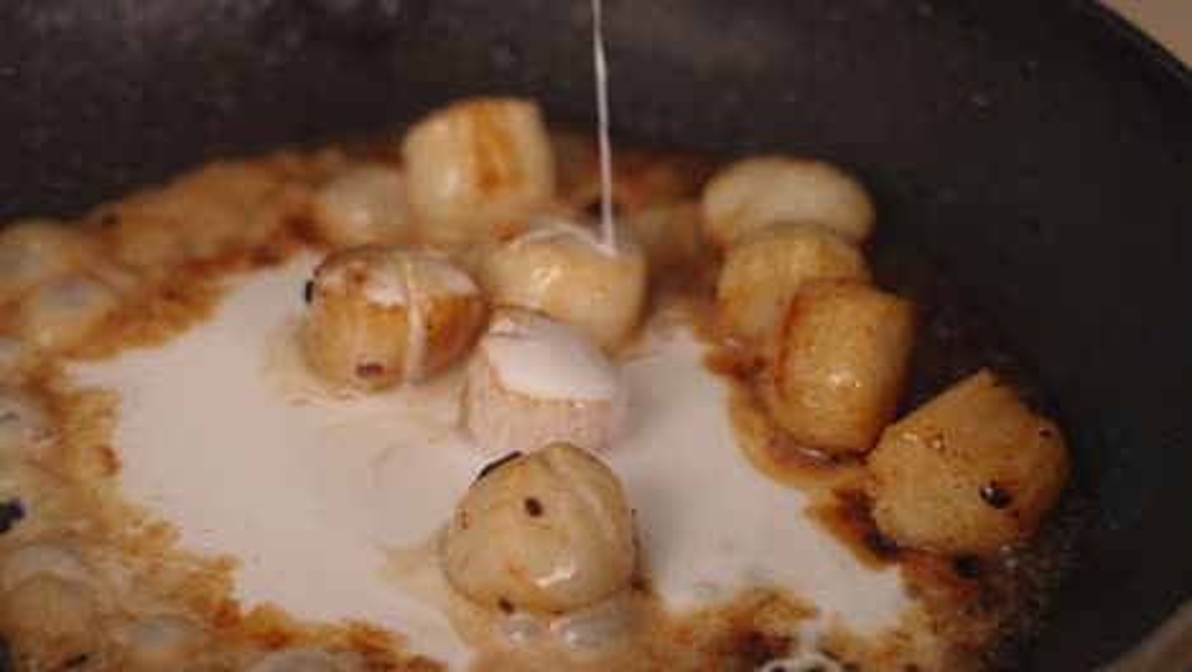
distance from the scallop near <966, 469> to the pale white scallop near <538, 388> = 81 mm.
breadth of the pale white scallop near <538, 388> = 30 mm.
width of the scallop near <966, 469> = 30 mm.
